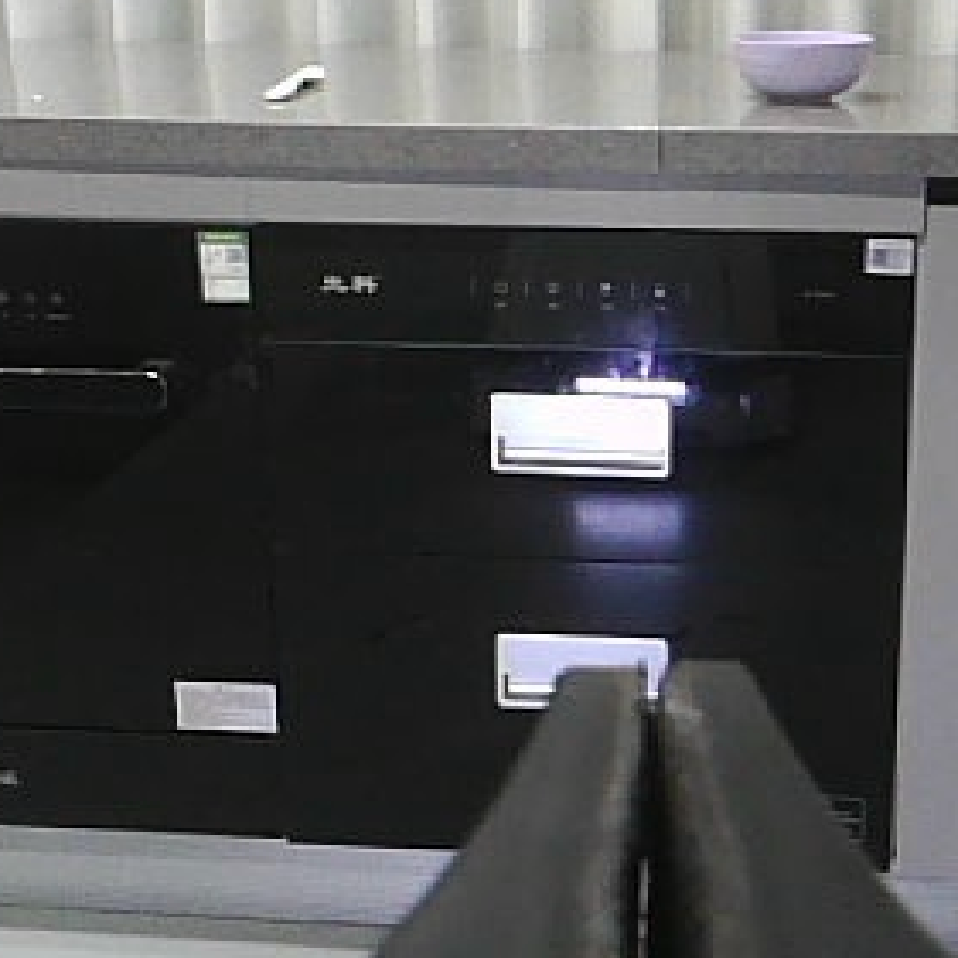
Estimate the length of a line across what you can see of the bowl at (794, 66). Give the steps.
Actual size ≈ 11.0 cm
Endpoints: (741, 66), (864, 66)
Size in the image = 864 - 741 = 123 px
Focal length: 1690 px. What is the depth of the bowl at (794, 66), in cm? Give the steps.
Depth = focal length · actual size / size in the image = 1690 · 11.0 / 123 = 151.1 cm
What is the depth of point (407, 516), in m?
1.54
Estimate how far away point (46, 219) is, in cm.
148.6
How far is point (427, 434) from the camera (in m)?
1.52
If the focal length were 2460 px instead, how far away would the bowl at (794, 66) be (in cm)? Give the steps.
Depth = focal length · actual size / size in the image = 2460 · 11.0 / 123 = 220.0 cm
